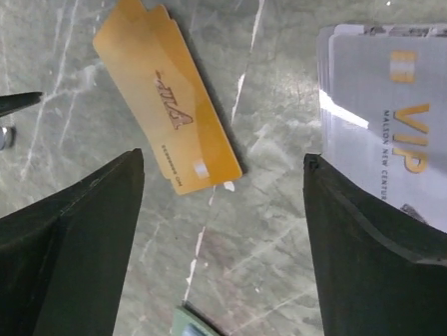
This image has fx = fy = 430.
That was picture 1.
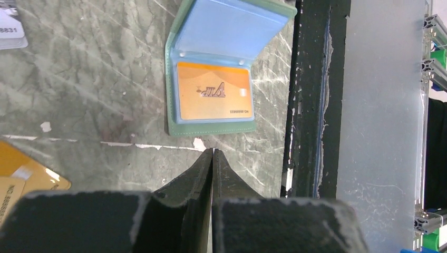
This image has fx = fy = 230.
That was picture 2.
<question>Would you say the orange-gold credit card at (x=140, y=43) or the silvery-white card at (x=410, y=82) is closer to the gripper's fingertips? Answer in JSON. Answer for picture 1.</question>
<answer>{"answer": "silvery-white card"}</answer>
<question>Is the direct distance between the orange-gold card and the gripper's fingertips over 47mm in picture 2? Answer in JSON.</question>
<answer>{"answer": true}</answer>
